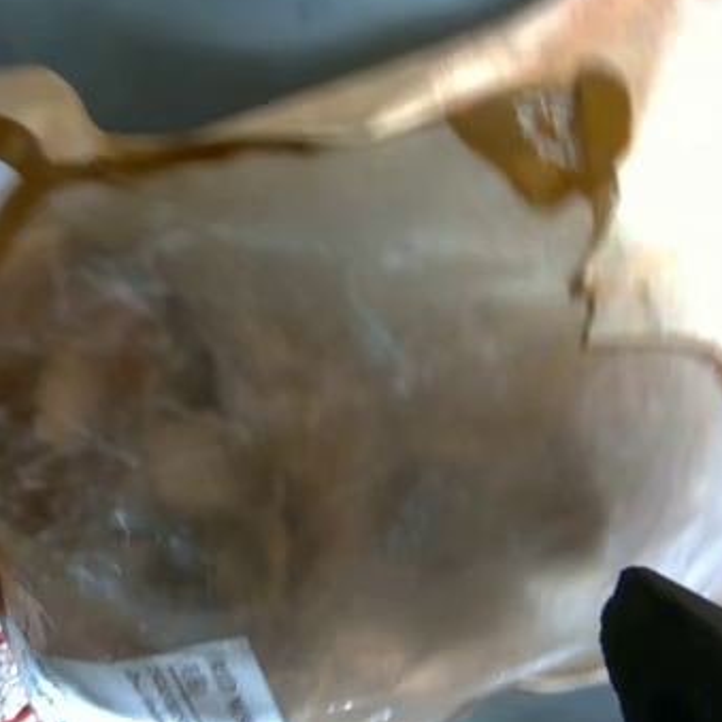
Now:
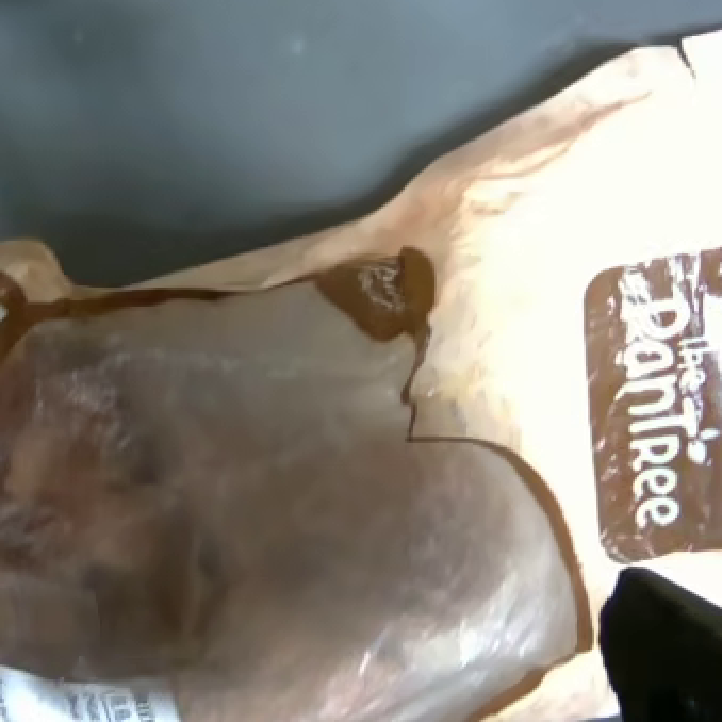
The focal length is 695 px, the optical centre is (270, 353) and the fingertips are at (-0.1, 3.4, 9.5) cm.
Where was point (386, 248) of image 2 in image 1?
[555, 66]
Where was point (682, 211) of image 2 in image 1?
out of view
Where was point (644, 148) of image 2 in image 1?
out of view
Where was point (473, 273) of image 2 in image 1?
[690, 93]
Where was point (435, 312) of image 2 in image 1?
[627, 157]
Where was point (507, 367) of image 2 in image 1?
out of view
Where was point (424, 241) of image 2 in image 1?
[615, 50]
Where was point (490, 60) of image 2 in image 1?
out of view
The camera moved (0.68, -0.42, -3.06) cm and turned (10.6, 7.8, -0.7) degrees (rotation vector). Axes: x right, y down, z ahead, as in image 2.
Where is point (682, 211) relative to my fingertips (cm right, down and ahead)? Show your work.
Same point in image 1: out of view, so can't triangulate
Depth ~ 14.8 cm
Right of the camera = (x - centre x) * depth / focal length = (682 - 270) * 14.8 / 695 = 8.8 cm
Down from the camera = (y - centre y) * depth / focal length = (211 - 353) * 14.8 / 695 = -3.0 cm
Offset = (right, down, depth) - fingertips = (8.8, -3.0, 14.8) - (-0.1, 3.4, 9.5) = (8.9, -6.4, 5.3) cm
Between the fingers? no
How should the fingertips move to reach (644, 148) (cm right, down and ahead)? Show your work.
Same point in image 1: out of view, so can't triangulate
Depth ~ 14.6 cm
Right of the camera = (x - centre x) * depth / focal length = (644 - 270) * 14.6 / 695 = 7.9 cm
Down from the camera = (y - centre y) * depth / focal length = (148 - 353) * 14.6 / 695 = -4.3 cm
Offset = (right, down, depth) - fingertips = (7.9, -4.3, 14.6) - (-0.1, 3.4, 9.5) = (8.0, -7.7, 5.1) cm
Between the fingers? no
